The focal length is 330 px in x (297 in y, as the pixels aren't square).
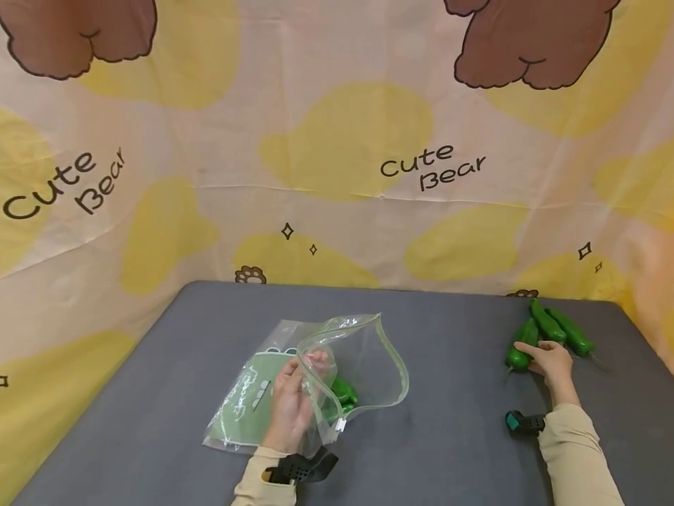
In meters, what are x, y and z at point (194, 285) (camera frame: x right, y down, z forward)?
(-0.327, 0.084, 0.818)

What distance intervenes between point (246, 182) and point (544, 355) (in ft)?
2.075

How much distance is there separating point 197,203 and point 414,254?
17.87 inches

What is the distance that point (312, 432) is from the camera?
0.450m

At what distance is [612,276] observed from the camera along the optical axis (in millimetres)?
671

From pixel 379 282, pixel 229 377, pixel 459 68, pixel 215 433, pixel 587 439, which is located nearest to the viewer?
pixel 587 439

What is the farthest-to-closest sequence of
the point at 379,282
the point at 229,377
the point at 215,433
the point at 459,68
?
the point at 379,282 → the point at 229,377 → the point at 215,433 → the point at 459,68

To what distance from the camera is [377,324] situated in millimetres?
470

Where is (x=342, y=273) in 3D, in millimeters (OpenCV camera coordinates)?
(14, 53, 762)

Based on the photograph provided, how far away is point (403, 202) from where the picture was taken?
617 millimetres

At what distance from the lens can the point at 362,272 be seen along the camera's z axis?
2.452ft

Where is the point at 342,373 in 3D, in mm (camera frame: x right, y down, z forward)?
(10, 230, 576)

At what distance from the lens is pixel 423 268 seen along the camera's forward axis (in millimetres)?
714

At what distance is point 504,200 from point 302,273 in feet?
1.529

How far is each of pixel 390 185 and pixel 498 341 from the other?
1.318 feet

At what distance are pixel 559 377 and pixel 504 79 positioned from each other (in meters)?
0.511

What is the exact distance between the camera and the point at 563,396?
0.449m

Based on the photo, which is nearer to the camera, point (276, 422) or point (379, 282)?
point (276, 422)

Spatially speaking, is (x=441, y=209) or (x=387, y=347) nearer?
(x=387, y=347)

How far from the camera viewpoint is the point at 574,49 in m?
0.429

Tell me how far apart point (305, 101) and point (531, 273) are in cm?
59.0

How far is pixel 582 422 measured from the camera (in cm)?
40.7

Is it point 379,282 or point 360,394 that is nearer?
point 360,394
